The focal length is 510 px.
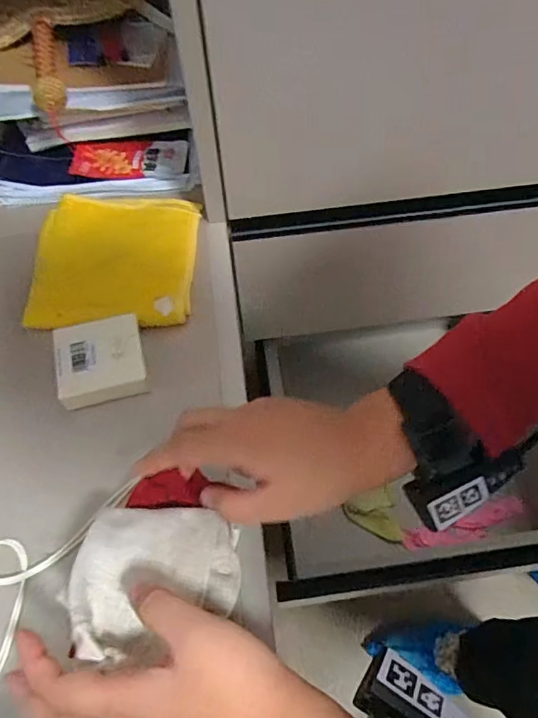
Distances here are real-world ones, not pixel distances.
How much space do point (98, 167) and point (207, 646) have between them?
0.486 metres

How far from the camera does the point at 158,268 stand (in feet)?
1.572

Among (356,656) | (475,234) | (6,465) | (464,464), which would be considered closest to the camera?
(464,464)

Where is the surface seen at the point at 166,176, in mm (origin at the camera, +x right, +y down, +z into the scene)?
(-109, -194, 543)

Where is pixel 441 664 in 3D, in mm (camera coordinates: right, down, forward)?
(310, 550, 920)

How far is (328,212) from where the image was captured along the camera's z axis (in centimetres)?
53.7

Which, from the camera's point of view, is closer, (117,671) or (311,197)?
(117,671)

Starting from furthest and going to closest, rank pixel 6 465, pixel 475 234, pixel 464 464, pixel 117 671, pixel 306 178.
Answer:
pixel 475 234
pixel 6 465
pixel 306 178
pixel 464 464
pixel 117 671

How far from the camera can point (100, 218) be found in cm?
50.8

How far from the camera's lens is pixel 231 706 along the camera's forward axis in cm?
23.5

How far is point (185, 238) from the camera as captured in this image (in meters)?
0.506

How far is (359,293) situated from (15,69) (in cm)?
49.9

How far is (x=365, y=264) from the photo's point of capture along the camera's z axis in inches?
28.62

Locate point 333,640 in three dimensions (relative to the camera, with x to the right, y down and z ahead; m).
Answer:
(0.129, 0.568, 1.032)

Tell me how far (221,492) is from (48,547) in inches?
6.63

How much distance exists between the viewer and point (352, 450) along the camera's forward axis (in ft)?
0.955

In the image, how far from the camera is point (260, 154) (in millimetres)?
483

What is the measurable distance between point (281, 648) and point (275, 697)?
876 millimetres

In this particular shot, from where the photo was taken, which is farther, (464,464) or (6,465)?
(6,465)

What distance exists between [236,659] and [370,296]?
23.67 inches

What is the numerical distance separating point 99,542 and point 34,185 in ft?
1.297

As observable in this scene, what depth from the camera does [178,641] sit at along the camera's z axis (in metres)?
0.245
